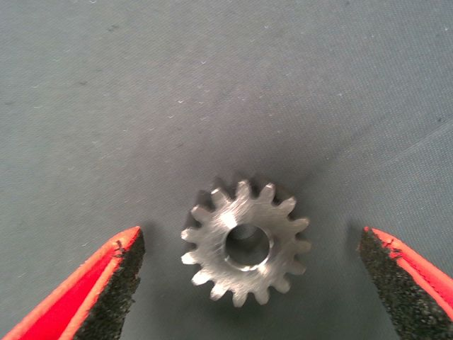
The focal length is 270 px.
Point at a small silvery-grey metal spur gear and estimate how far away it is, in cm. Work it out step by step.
Pixel: (230, 275)
Edges: (216, 189), (269, 286)
Span in the image = sqrt((269 - 216)^2 + (286 - 189)^2) = 111 px
Physical span ≈ 3.6 cm
Depth = focal length * physical span / span in the image = 270 * 3.6 / 111 = 8.8 cm
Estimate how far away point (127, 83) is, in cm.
9.8
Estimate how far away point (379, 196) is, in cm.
10.8
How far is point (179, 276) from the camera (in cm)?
11.0
